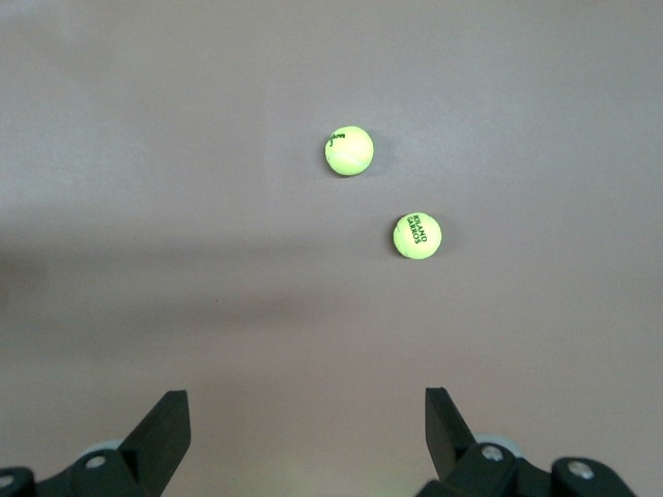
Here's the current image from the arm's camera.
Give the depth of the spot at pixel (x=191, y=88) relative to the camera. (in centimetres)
58.6 cm
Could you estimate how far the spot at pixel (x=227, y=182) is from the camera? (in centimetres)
60.6 cm
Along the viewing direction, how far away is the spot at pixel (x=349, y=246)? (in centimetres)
62.0 cm
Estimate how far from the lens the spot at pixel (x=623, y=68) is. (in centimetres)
57.3 cm
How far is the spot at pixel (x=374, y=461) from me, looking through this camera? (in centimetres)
67.4 cm
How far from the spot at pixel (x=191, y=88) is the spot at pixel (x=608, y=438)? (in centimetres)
87.2 cm
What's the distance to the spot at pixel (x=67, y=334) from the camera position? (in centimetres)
64.6 cm
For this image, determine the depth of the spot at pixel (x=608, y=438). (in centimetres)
66.4 cm
